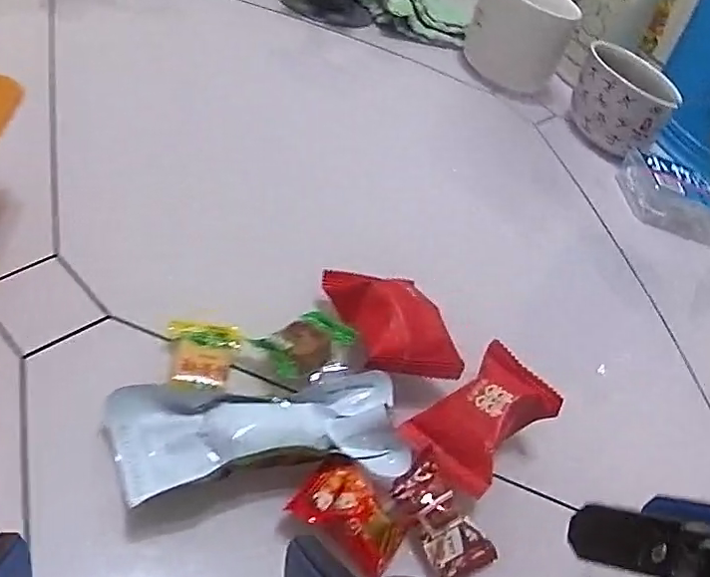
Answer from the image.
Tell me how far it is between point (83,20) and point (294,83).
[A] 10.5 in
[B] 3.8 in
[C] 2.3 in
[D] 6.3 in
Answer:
D
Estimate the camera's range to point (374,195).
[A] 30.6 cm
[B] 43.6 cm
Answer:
B
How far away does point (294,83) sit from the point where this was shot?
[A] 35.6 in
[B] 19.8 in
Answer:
B
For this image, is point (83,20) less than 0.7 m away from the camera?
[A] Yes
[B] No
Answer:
A
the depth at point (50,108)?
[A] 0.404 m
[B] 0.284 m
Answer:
A
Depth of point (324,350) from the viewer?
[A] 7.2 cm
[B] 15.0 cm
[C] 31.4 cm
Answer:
C
